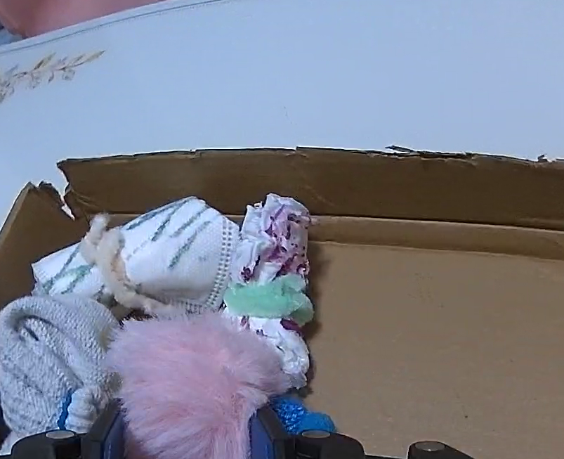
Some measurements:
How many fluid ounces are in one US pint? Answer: 16 fluid ounces
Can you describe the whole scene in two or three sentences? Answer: An open cardboard box with torn edges sits on a white surface. Its left side holds a rolled white cloth with green stripes tied with cord, a crumpled white and purple bundle with a green band, a grey knitted item and a fluffy pink item. The right side of the box is empty, and dark gripper parts show along the bottom edge.
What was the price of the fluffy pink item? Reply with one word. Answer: Unknown
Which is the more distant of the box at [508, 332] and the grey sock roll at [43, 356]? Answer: The box
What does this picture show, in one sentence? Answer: It shows a cardboard box on a white surface with several soft items gathered on its left side, including a fluffy pink one near the gripper.
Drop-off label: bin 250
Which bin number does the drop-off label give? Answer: Bin 250
